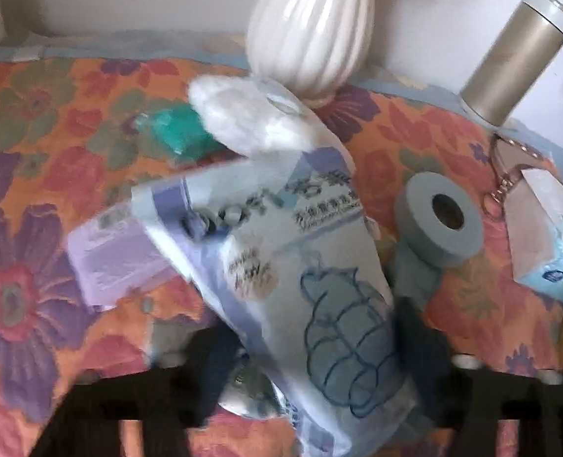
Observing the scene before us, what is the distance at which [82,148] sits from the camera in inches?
6.51

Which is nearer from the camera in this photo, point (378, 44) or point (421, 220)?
point (421, 220)

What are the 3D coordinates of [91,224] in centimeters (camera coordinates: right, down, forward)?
(-9.0, -0.1, 12.3)

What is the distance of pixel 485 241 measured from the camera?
198 mm

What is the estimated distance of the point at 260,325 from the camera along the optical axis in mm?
83

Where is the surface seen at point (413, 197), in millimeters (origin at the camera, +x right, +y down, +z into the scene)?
(82, -20, 176)

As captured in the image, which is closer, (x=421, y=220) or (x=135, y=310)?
(x=135, y=310)

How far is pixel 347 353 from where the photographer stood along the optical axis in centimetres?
8.5

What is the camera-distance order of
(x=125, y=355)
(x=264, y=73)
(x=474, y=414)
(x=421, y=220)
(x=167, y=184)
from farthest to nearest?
(x=264, y=73) → (x=421, y=220) → (x=125, y=355) → (x=167, y=184) → (x=474, y=414)

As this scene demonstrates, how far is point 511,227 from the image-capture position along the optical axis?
7.93 inches

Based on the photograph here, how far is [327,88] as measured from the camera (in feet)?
0.670

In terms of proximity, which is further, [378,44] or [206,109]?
[378,44]

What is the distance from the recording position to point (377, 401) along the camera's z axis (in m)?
0.083

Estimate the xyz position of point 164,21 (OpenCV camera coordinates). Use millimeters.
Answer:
(-134, -220, 254)

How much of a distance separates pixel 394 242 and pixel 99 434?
0.172m

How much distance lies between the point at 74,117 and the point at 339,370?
0.760 ft

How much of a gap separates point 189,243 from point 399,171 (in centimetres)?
17.6

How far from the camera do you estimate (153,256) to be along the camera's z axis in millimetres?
125

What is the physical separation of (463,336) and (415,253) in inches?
2.45

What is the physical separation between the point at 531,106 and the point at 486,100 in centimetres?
15.0

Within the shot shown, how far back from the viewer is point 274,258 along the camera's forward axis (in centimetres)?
8.9

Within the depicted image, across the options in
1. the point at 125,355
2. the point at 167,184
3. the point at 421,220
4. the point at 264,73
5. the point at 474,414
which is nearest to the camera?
the point at 474,414

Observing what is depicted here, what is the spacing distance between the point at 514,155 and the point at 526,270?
0.399ft
